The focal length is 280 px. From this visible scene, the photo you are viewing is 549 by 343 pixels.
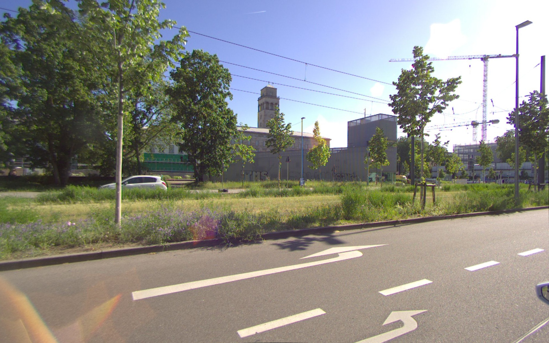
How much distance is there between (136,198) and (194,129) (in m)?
26.9

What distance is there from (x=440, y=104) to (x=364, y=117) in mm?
50173

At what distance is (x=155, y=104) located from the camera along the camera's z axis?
137 ft

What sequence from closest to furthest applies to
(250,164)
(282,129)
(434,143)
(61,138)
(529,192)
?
(529,192), (282,129), (61,138), (434,143), (250,164)

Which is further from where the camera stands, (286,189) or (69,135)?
(69,135)

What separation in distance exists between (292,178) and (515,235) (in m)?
33.0

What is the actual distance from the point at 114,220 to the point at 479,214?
1116 centimetres

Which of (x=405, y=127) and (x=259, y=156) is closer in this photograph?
(x=405, y=127)

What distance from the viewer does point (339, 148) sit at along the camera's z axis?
50322mm

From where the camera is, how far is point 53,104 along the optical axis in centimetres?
2589

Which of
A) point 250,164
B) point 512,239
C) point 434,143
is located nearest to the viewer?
point 512,239

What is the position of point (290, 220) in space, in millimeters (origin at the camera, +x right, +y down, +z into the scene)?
(361, 1121, 7053)

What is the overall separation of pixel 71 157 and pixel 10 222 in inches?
1016

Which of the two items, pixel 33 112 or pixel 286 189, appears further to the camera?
pixel 33 112

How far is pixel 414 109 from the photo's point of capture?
10.3 meters

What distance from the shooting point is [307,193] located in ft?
59.1

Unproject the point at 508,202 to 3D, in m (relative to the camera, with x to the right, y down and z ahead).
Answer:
(10.54, 1.27, 12.79)

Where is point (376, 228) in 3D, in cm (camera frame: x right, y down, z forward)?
(257, 136, 722)

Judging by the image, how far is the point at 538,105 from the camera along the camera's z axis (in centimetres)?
1656

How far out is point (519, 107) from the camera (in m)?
16.8

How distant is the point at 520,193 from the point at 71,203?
21.0m

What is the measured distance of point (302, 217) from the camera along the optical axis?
796 centimetres

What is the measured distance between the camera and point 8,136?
21.8 m
